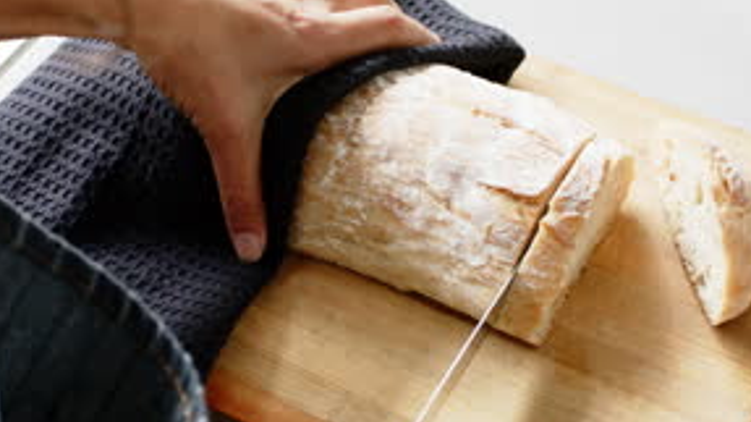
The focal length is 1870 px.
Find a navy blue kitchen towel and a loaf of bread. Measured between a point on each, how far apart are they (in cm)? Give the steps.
Navy blue kitchen towel: at (160, 161), depth ≈ 122.2 cm
Loaf of bread: at (454, 190), depth ≈ 119.6 cm
Difference in the image plane ≈ 19.0 cm
Depth difference = 122.2 - 119.6 = 2.6 cm
Total distance = sqrt(difference in the image plane^2 + depth difference^2) = sqrt(19.0^2 + 2.6^2) = 19.2 cm
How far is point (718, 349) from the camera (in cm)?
120.8
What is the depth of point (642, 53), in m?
1.401
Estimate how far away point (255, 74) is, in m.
1.197
